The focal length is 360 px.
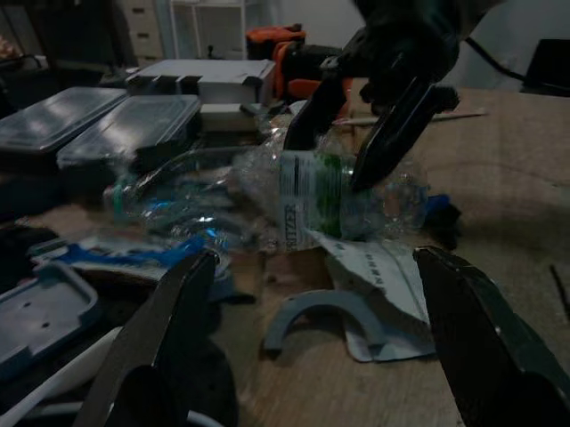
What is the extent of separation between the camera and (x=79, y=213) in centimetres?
30.4

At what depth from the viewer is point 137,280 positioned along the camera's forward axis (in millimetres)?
200

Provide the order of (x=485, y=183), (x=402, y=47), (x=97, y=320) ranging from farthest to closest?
1. (x=485, y=183)
2. (x=402, y=47)
3. (x=97, y=320)

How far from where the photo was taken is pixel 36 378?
15.1 centimetres

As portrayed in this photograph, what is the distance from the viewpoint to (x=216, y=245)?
0.25 meters

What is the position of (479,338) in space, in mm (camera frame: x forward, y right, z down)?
(75, 40, 27)

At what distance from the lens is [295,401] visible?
17.6cm

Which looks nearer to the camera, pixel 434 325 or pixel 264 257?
pixel 434 325

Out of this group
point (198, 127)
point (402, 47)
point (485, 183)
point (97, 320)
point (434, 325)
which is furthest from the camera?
point (198, 127)

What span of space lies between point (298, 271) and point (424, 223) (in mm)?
107

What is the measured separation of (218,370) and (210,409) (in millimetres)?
17

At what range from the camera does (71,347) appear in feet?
0.54

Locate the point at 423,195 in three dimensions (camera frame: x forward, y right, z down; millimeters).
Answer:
(256, 96, -11)

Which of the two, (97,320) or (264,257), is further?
(264,257)

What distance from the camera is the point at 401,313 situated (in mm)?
209

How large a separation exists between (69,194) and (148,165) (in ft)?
0.31

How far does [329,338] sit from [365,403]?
40 millimetres

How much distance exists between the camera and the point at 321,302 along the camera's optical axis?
0.690ft

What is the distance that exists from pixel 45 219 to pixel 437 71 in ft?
1.05

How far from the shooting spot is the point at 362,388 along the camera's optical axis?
0.588 feet

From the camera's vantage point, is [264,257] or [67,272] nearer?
[67,272]

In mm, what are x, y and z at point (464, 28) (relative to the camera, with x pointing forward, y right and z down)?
(227, 111, -115)

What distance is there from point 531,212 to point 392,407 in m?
0.21
